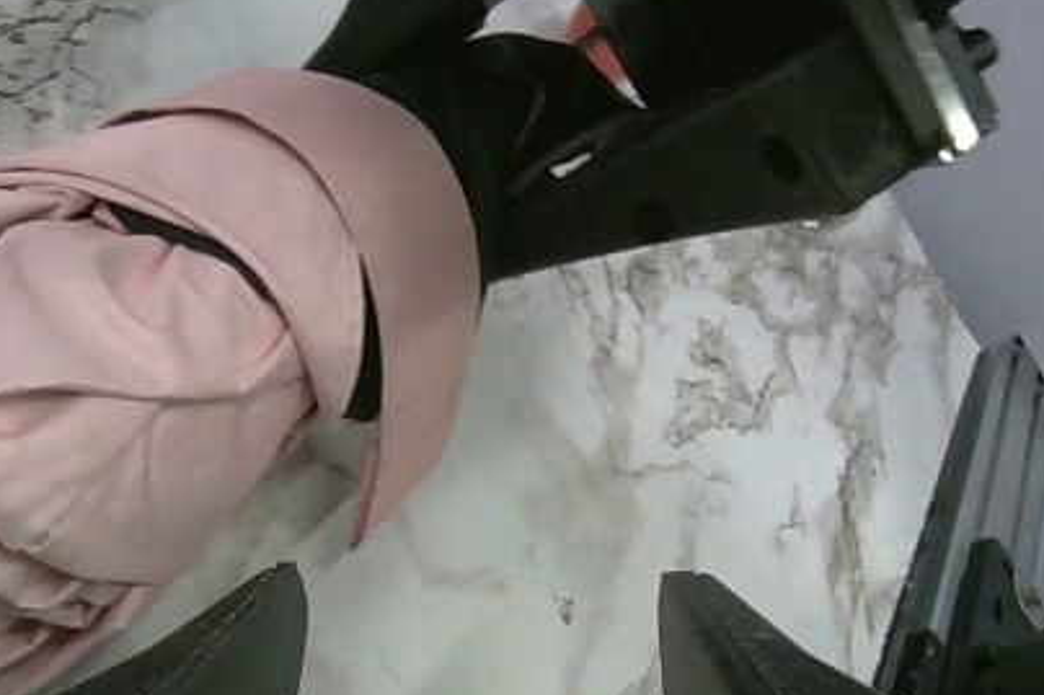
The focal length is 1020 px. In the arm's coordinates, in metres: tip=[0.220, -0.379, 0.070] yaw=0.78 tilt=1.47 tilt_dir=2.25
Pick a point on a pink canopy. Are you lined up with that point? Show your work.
Pink canopy: at (32, 422)
Where the gripper would land if it went straight down: (281, 689)
Error right in the image ≈ -0.066 m
Error up in the image ≈ 0.001 m
Image right, in the arm's axes = (cos(yaw), sin(yaw)) = (cos(0.78), sin(0.78)) = (0.711, 0.703)
Image up, in the arm's axes = (-sin(yaw), cos(yaw)) = (-0.703, 0.711)
Move = error right * image right + error up * image up = -0.066 * (0.711, 0.703) + 0.001 * (-0.703, 0.711) = (-0.048, -0.046) m
Goal = tip + move = (0.220, -0.379) + (-0.048, -0.046) = (0.172, -0.425) m
Length of the move = sqrt((-0.048)^2 + (-0.046)^2) = 0.066 m
Lined up (within 0.02 m)? 0.066 >= 0.02, so no
